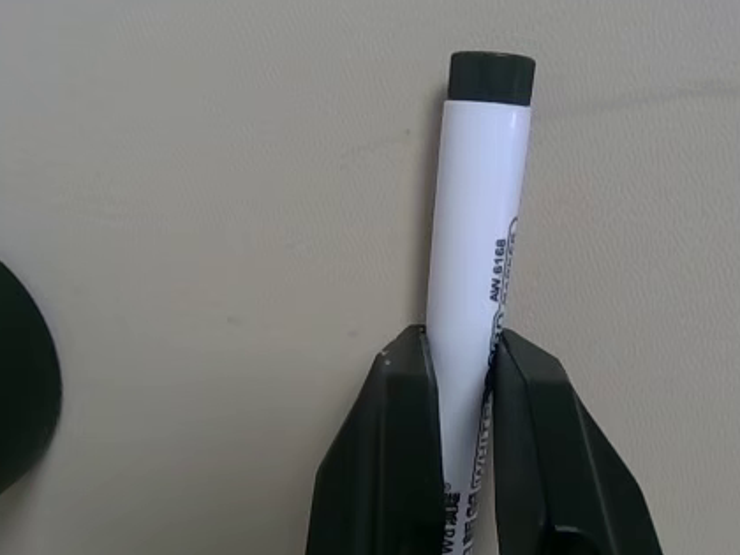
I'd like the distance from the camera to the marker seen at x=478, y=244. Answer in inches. Approximately 4.4in.
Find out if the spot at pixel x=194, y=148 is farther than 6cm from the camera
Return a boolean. True
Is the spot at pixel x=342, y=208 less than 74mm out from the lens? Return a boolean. False
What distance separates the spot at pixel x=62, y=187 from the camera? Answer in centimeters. Approximately 14.2cm.
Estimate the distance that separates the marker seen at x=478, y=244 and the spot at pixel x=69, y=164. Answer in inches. Approximately 3.3in.
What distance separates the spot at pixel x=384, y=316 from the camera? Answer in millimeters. Approximately 135mm.
